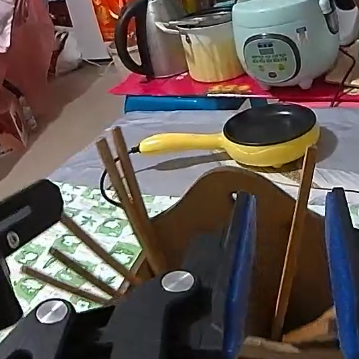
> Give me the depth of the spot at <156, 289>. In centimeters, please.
about 8.7 centimeters
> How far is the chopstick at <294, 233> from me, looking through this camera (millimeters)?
about 236 millimeters
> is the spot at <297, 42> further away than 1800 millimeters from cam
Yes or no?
no
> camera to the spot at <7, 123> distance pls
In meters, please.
about 1.926 meters
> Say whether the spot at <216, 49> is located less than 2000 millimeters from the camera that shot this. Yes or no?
yes
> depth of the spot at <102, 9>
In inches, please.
about 77.8 inches
